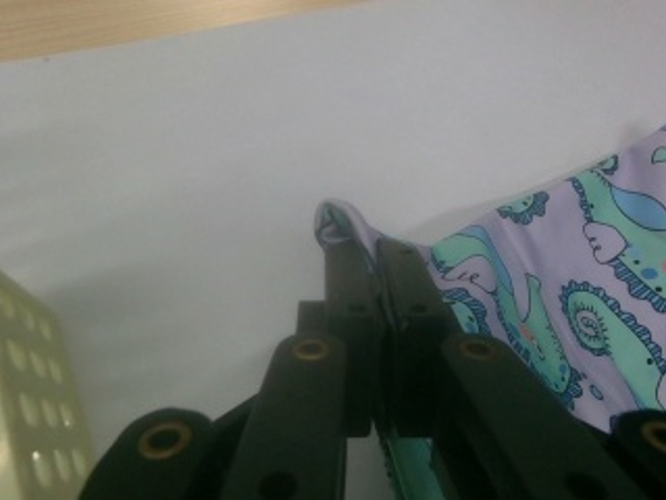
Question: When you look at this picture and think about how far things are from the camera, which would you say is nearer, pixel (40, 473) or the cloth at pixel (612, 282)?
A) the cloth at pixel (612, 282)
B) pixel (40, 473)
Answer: B)

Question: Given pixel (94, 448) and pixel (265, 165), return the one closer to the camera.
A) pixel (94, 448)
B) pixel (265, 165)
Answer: A)

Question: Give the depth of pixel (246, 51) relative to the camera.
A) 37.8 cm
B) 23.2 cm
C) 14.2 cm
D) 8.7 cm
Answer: B)

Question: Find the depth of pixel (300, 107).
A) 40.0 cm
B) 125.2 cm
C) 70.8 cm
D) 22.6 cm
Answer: D)

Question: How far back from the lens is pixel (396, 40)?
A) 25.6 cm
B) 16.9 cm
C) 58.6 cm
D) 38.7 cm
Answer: A)

